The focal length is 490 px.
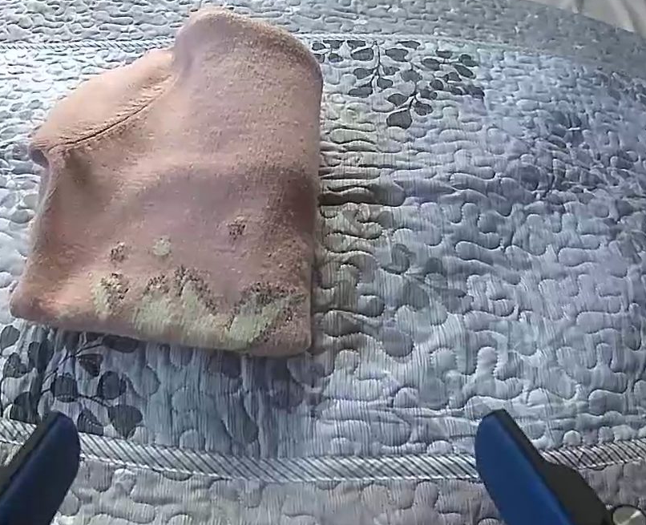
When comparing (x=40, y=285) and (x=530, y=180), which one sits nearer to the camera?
(x=40, y=285)

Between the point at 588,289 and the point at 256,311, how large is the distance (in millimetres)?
276

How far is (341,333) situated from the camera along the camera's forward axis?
35.2cm

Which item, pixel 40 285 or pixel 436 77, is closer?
pixel 40 285

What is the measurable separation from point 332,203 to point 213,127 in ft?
0.39

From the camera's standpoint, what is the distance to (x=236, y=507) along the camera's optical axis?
0.29m

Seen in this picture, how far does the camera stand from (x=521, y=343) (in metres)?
0.35

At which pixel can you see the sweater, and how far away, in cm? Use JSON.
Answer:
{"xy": [181, 207], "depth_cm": 33.2}

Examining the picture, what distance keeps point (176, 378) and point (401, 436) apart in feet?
0.52

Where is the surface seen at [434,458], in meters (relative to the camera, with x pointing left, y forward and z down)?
(-0.077, 0.305, 0.130)

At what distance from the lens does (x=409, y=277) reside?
0.37 metres

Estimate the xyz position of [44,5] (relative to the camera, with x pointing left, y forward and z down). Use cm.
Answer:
(40.4, 57.4, -39.3)

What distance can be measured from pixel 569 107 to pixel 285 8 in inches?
15.06

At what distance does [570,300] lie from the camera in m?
0.37

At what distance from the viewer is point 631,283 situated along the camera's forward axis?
373 millimetres

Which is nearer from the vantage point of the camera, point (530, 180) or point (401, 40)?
point (530, 180)

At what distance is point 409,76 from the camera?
0.51 m

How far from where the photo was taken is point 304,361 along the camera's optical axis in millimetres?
343
